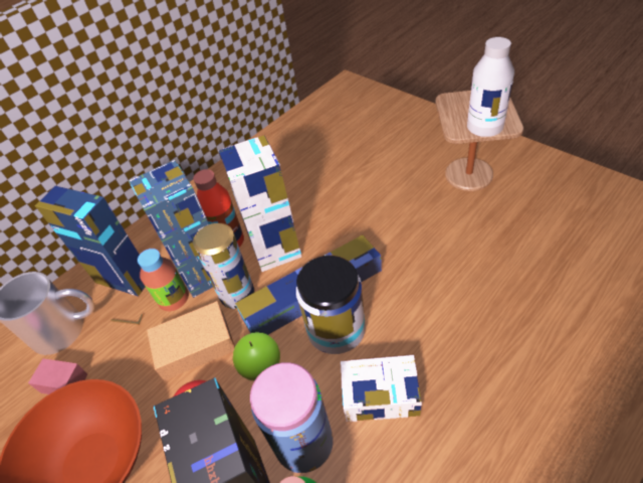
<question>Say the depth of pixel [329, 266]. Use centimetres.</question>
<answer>Approx. 60.7 centimetres</answer>
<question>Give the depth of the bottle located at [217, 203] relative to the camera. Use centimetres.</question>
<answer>Approx. 72.6 centimetres</answer>
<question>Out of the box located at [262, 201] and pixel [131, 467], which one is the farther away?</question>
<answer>The box located at [262, 201]</answer>
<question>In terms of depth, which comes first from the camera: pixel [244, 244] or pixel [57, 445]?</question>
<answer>Pixel [57, 445]</answer>
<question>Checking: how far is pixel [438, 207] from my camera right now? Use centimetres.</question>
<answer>Approx. 80.9 centimetres</answer>
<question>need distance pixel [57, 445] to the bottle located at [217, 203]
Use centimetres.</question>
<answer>Approx. 36.8 centimetres</answer>
